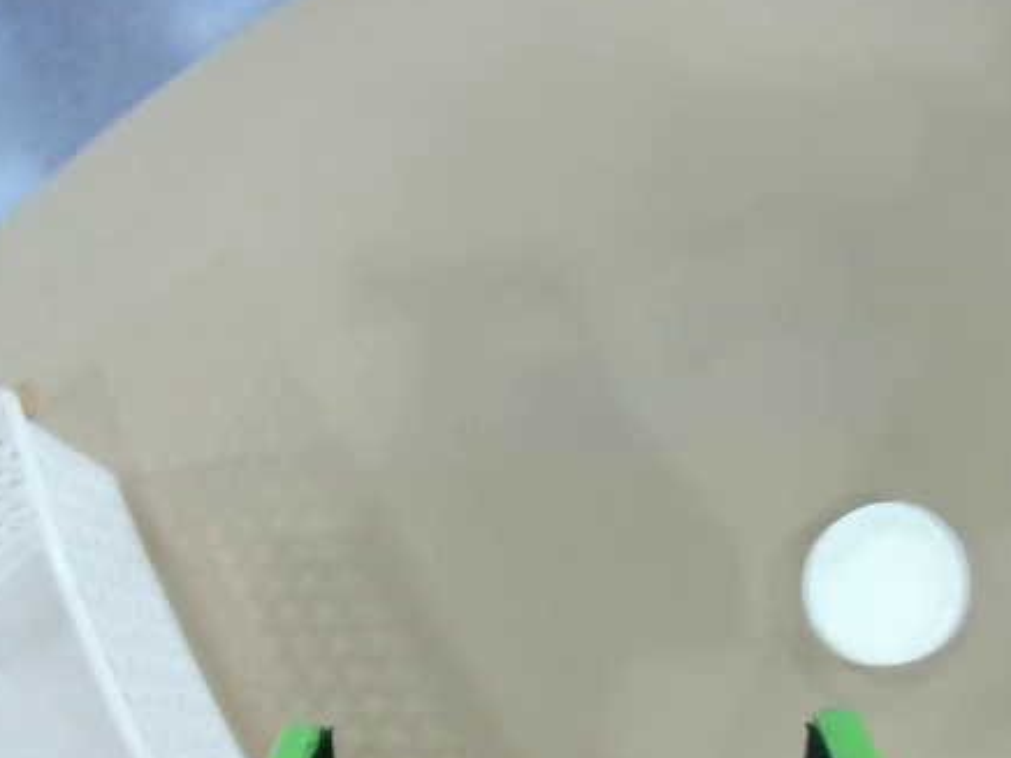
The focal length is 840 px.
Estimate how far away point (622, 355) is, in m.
0.291
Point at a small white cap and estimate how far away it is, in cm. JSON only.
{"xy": [884, 580], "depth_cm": 26.5}
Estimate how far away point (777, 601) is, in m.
0.273
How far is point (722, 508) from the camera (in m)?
0.280
